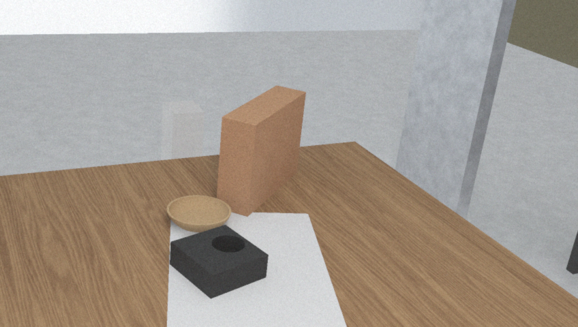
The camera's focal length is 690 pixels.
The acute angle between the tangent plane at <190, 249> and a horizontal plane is 0 degrees.
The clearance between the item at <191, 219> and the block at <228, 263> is 3.1cm.
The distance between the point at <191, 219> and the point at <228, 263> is 18.3cm.
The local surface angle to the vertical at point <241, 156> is 0 degrees.
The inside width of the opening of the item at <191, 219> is 8.8cm.
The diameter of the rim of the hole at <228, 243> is 4.4cm.
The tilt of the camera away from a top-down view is 67 degrees.
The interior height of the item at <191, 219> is 1.7cm.
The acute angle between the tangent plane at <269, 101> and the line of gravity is 90 degrees.
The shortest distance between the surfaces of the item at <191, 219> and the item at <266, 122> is 0.5cm.
